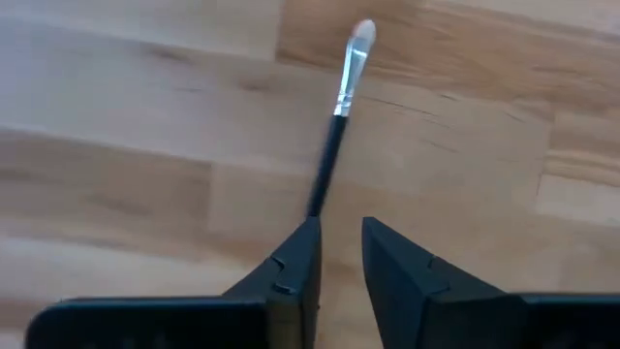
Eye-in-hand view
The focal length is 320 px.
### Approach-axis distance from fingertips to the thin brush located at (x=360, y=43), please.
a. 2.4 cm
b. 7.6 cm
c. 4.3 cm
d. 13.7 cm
c.

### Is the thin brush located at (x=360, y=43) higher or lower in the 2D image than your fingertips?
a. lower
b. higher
b.

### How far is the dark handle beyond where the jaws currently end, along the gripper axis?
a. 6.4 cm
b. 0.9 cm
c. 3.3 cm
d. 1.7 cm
c.

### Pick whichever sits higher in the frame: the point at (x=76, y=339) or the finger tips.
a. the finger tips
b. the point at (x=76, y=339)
a.

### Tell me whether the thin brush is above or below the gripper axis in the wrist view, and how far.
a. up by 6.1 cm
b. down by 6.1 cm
a.

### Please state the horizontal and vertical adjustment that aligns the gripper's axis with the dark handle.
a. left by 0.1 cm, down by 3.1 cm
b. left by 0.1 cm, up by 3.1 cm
b.

